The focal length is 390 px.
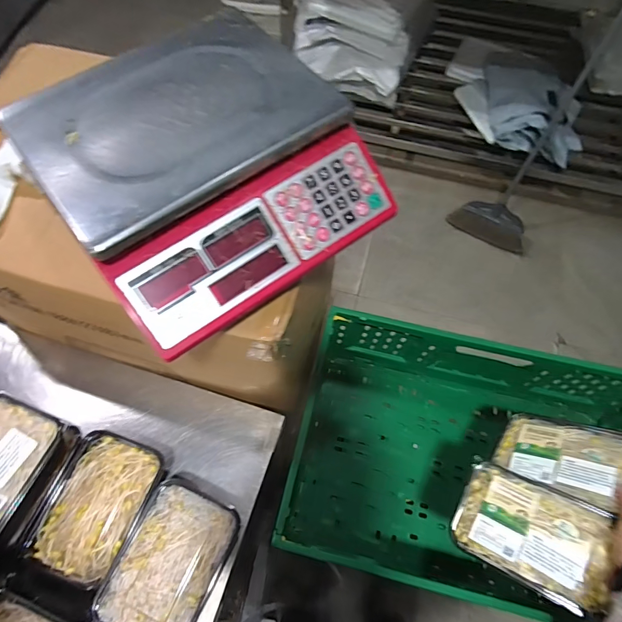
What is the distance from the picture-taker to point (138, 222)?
349mm

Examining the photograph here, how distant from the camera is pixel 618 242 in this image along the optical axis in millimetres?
1872

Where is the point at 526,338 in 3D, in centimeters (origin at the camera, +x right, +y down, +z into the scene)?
(86.4, 12.2, 161.5)

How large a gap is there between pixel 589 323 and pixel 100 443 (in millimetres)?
1770

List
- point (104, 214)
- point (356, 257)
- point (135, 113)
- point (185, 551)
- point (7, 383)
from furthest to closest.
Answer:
point (356, 257) → point (7, 383) → point (185, 551) → point (135, 113) → point (104, 214)

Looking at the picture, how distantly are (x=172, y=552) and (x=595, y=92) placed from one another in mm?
2474

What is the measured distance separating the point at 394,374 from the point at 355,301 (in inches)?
31.86

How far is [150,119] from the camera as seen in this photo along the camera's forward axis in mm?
407

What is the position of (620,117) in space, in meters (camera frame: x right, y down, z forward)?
(1.425, -0.873, 1.997)

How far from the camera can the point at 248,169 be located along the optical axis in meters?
0.385

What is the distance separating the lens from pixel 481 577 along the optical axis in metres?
0.679

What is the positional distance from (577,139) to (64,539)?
221.6 centimetres

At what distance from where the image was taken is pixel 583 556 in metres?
0.449

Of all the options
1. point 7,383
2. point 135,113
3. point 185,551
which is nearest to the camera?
point 135,113

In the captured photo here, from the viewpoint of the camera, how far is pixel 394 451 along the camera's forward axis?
777 mm

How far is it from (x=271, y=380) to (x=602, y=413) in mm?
679

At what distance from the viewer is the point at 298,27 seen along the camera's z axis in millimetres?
1788

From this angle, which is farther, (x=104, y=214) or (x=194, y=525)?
(x=194, y=525)

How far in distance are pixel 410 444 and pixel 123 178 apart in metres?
0.684

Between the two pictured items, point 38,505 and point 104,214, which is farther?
point 38,505

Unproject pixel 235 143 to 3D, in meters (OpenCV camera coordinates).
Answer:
(-0.073, -0.158, 0.397)

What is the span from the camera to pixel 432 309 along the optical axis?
1.731 meters

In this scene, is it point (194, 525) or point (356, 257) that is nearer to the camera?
point (194, 525)
